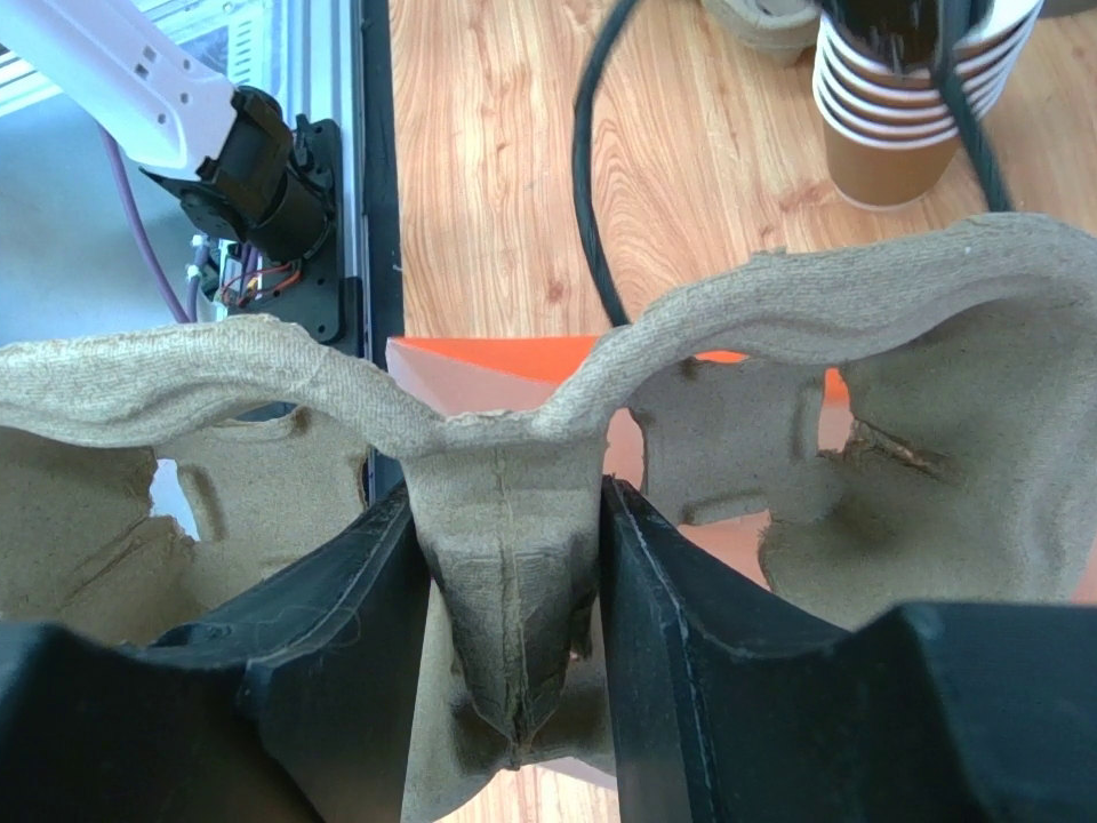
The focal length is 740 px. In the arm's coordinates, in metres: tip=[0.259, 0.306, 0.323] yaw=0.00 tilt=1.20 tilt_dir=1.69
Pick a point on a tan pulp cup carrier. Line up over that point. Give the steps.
Tan pulp cup carrier: at (891, 309)
Spot straight below the gripper: (509, 493)
Offset right in the picture ≈ 0.067 m
Offset up in the picture ≈ 0.014 m
Picture right, in the arm's axes = (cos(yaw), sin(yaw)) = (cos(0.00), sin(0.00)) = (1.000, 0.000)
Picture up, in the arm's axes = (-sin(yaw), cos(yaw)) = (0.000, 1.000)
Move = offset right × picture right + offset up × picture up = 0.067 × (1.000, 0.000) + 0.014 × (0.000, 1.000) = (0.067, 0.014) m
New position = tip + move = (0.259, 0.306) + (0.067, 0.014) = (0.326, 0.320) m
Length of the move = √(0.067² + 0.014²) = 0.068 m
Already lined up (within 0.02 m)? 0.068 ≥ 0.02, so no
